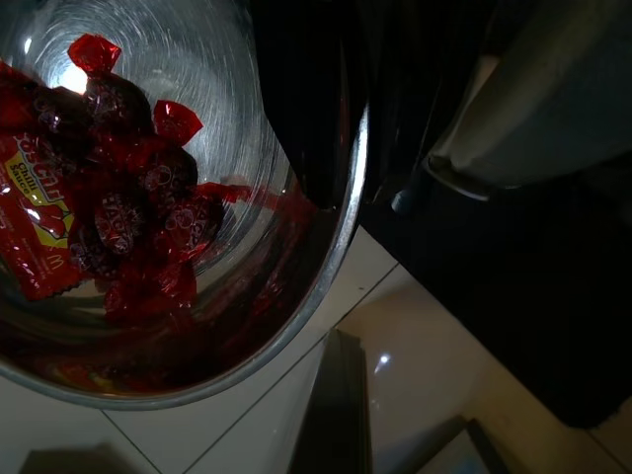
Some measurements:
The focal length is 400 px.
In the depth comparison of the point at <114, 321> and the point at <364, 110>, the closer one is the point at <364, 110>.
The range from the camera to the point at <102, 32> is 0.15m.
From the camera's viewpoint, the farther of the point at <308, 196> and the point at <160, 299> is the point at <160, 299>.
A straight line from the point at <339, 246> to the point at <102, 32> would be 0.13m long.
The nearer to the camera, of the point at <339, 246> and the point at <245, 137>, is the point at <339, 246>.
